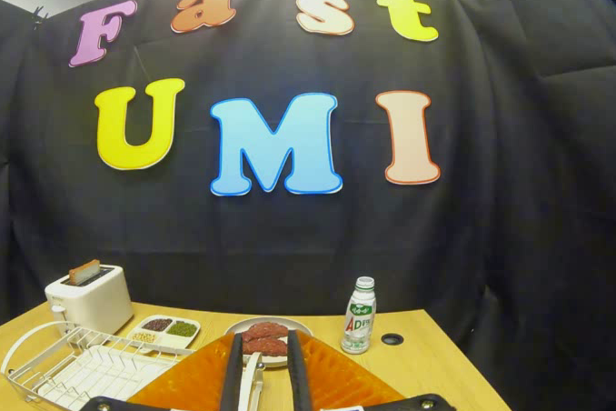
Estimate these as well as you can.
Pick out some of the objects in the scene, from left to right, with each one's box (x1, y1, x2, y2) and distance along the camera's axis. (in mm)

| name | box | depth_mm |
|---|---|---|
| white toaster | [45, 264, 133, 334] | 565 |
| colorful letter cutout | [69, 0, 137, 67] | 723 |
| colorful letter cutout | [94, 78, 184, 170] | 773 |
| divided food tray | [124, 315, 201, 349] | 589 |
| colorful letter cutout | [210, 93, 343, 196] | 718 |
| brown meat patty | [242, 322, 289, 342] | 625 |
| brown meat patty | [243, 337, 288, 356] | 560 |
| white bottle | [341, 276, 376, 354] | 515 |
| colorful letter cutout | [375, 91, 441, 185] | 699 |

